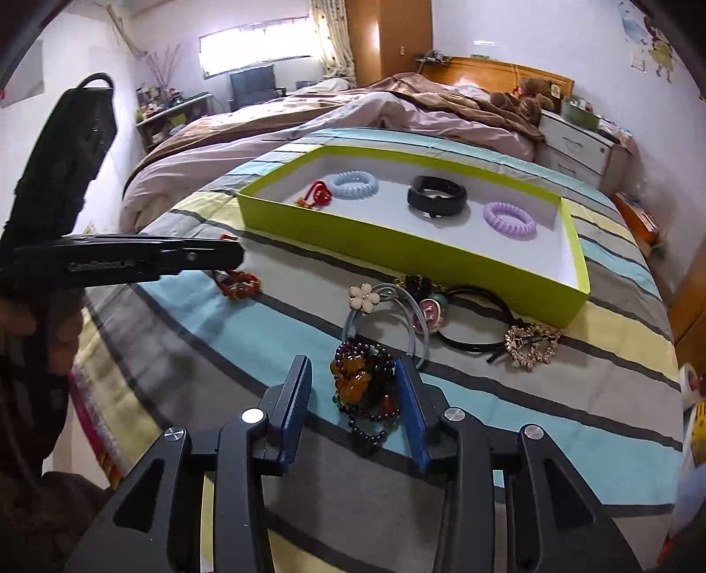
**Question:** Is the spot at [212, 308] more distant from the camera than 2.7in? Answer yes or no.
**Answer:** yes

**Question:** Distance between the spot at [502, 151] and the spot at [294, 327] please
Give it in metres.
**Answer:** 1.191m

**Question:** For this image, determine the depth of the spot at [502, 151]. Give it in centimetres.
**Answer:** 90.3cm

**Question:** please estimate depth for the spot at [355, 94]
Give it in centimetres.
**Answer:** 158.7cm

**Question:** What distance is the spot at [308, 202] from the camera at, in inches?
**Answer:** 10.0in

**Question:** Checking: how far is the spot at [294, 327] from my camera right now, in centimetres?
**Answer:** 15.5cm

